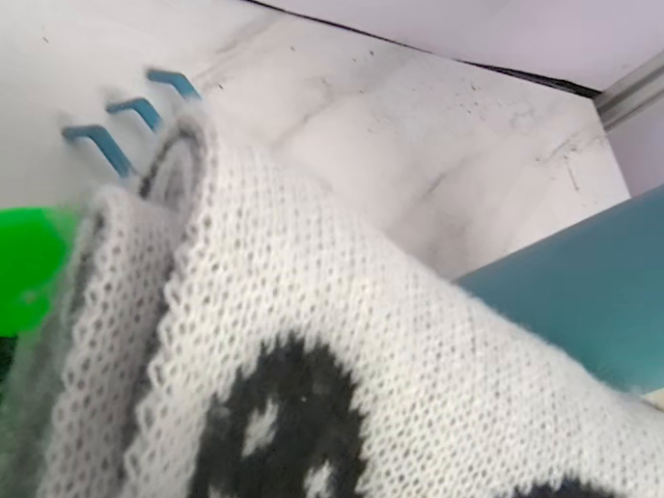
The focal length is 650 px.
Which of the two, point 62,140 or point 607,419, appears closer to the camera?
point 607,419

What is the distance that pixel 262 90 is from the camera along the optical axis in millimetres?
404

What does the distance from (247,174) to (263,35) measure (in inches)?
12.90

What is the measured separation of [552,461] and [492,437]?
0.067 ft

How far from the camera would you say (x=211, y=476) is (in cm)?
10.3

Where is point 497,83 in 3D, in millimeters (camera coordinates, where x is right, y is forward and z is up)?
(134, 622, 128)

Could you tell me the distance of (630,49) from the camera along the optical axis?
0.687m

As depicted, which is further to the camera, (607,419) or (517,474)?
(607,419)

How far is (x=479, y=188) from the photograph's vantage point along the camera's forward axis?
0.530m

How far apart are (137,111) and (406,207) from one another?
20.2 centimetres

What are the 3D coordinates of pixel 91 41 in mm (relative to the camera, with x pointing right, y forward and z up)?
(-124, 330, 98)

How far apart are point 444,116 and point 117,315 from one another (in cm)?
46.2

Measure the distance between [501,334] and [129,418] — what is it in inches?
3.93

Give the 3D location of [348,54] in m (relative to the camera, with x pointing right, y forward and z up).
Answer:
(0.006, 0.483, 0.123)

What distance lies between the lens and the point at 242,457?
0.354 feet

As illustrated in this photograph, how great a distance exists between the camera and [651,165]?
81.1 cm

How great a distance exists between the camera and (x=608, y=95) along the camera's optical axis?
0.754 m

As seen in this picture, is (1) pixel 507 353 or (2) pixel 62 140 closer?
(1) pixel 507 353

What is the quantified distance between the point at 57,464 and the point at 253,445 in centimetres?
3.4

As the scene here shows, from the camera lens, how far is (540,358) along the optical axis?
173 mm

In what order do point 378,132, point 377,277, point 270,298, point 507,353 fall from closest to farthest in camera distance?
point 270,298 < point 377,277 < point 507,353 < point 378,132

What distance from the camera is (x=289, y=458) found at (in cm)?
11.6

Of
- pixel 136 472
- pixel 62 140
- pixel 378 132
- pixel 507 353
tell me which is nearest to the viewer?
pixel 136 472
